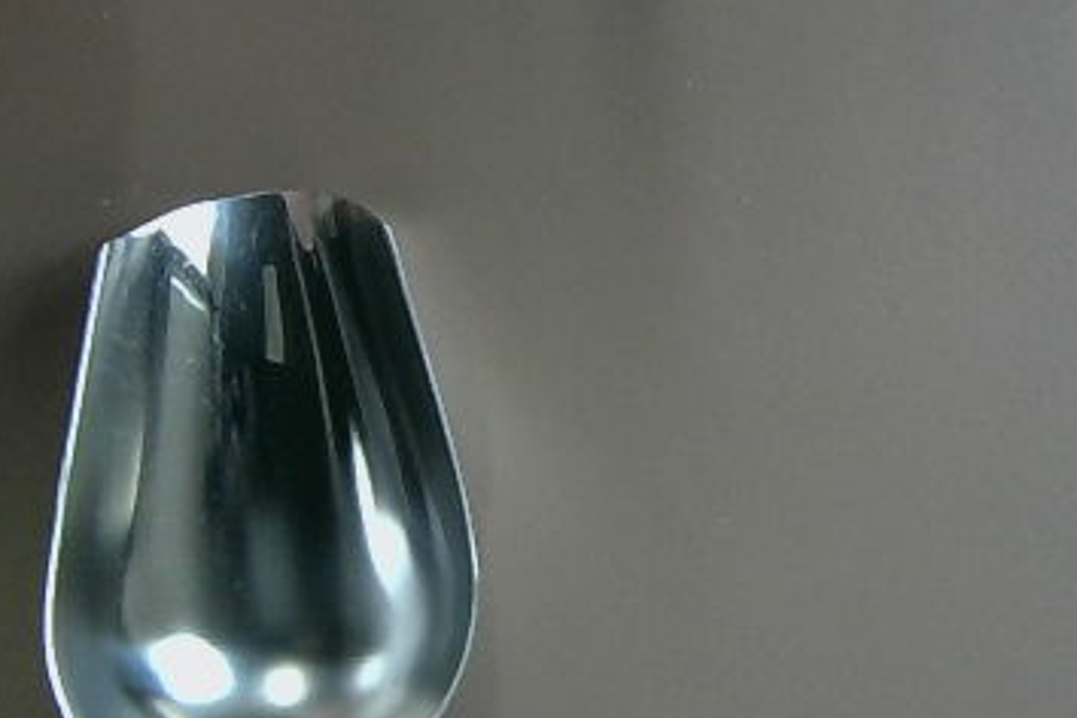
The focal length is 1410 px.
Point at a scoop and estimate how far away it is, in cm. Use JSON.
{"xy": [260, 573], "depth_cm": 33.2}
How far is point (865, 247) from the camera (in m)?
0.367
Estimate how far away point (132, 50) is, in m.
0.355
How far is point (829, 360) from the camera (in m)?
0.366
